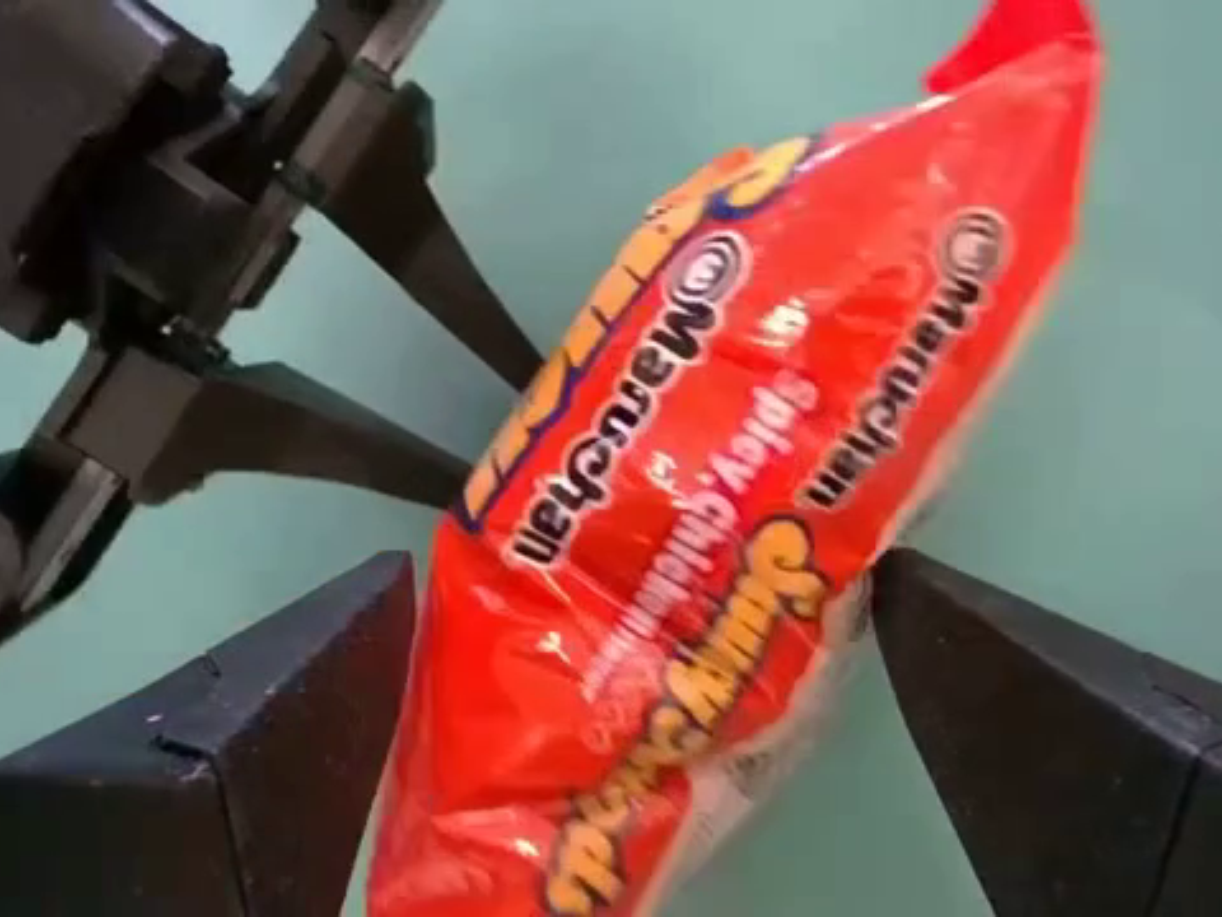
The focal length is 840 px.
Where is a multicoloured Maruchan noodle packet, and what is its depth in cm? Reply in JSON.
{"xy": [701, 482], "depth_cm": 9.7}
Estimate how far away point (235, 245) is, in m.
0.15
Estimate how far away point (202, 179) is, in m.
0.14
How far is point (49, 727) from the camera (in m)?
0.27
